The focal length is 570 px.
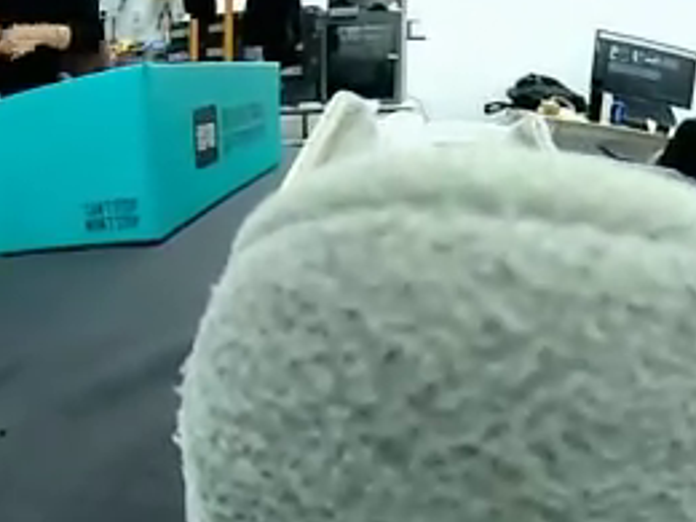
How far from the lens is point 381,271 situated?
42mm

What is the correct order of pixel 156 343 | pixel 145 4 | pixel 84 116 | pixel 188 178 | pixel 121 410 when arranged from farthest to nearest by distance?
pixel 145 4
pixel 188 178
pixel 84 116
pixel 156 343
pixel 121 410

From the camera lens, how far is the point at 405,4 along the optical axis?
2.519 meters

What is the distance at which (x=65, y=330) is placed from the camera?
0.951ft

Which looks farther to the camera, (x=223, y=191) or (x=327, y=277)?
(x=223, y=191)

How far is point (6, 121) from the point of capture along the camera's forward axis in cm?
41.3

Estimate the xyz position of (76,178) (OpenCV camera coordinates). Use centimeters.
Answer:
(-22.0, -7.7, 42.1)

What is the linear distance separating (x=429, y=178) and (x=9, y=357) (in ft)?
0.967

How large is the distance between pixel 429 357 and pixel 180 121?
459 mm

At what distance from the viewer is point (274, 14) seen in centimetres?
224.7

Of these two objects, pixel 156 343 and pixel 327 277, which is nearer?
pixel 327 277

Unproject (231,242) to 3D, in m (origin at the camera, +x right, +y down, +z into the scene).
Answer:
(-0.088, -0.016, 0.424)

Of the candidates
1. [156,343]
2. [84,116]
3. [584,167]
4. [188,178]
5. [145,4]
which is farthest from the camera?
[145,4]

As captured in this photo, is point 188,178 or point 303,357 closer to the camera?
point 303,357

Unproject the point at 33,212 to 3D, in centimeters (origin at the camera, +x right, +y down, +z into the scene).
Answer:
(-27.2, -5.6, 43.8)

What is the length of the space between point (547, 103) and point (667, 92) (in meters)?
0.767

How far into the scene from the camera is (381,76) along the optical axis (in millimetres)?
2604

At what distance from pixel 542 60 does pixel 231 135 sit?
2.637 meters

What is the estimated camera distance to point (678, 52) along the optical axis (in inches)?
101.02

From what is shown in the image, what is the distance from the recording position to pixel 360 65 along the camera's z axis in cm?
259.3

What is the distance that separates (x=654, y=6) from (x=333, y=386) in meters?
3.388

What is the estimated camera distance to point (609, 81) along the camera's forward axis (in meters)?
2.645

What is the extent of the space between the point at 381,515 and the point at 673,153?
211.9cm
